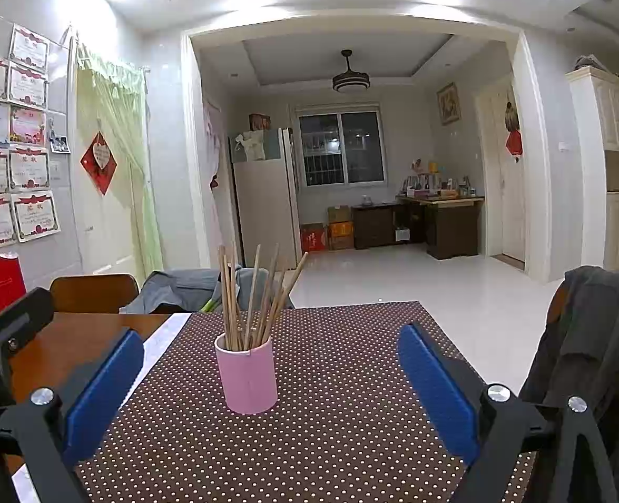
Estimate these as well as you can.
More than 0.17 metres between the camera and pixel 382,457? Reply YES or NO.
YES
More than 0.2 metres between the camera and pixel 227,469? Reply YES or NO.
YES
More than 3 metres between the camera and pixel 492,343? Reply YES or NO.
NO
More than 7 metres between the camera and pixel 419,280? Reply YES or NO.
NO
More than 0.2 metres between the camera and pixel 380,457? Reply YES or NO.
YES
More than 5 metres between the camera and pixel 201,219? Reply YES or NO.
NO
